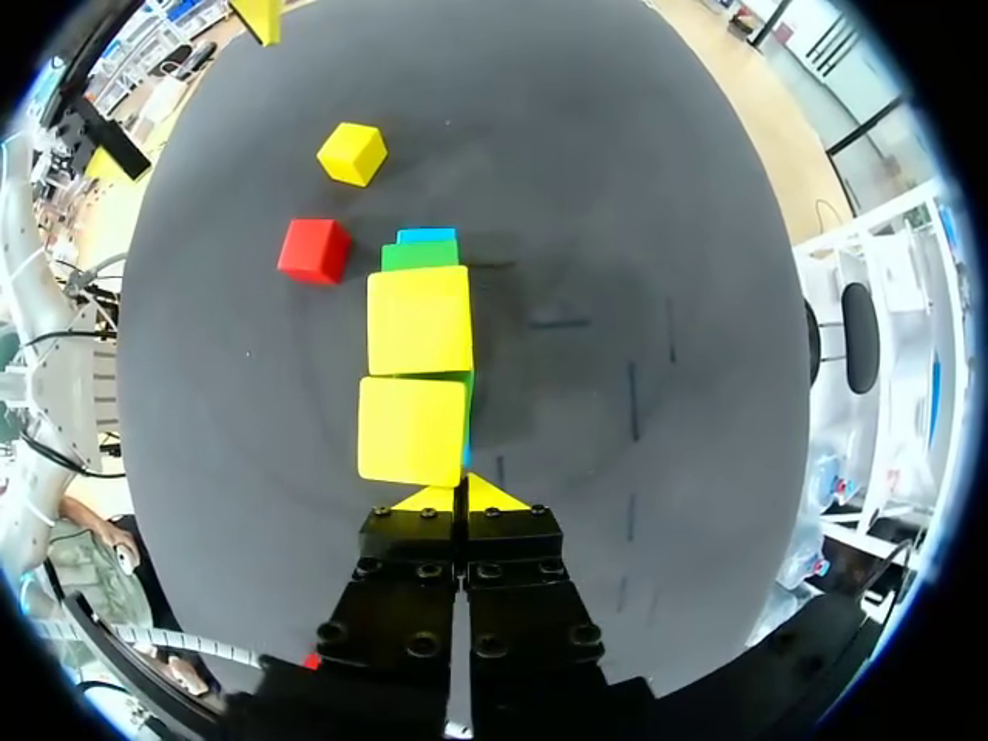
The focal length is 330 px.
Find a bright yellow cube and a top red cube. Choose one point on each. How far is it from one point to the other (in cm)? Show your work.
Bright yellow cube: pixel (420, 332), depth ≈ 9.0 cm
Top red cube: pixel (317, 243), depth ≈ 15.3 cm
Offset in the image plane ≈ 8.9 cm
Depth offset = 15.3 − 9.0 = 6.3 cm
Straight-line distance = √(offset in the image plane² + depth offset²) = √(8.9² + 6.3²) = 10.9 cm
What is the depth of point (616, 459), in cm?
17.3
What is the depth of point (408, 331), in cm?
9.0
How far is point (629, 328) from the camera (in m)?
0.177
